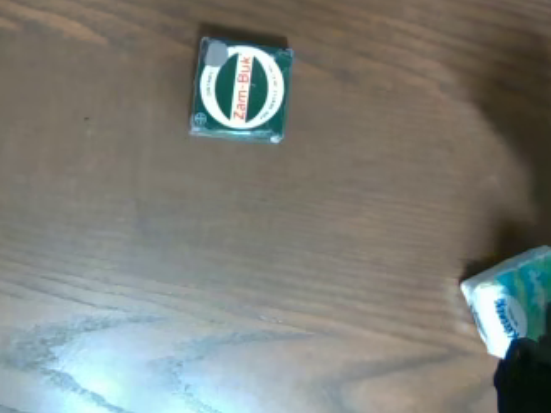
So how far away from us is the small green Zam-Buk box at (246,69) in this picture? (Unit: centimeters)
~36.2cm
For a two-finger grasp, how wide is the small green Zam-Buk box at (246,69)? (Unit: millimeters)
~61mm
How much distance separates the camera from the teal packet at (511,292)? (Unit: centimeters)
~36.1cm
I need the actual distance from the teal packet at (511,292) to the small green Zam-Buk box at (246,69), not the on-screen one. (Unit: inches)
~9.1in
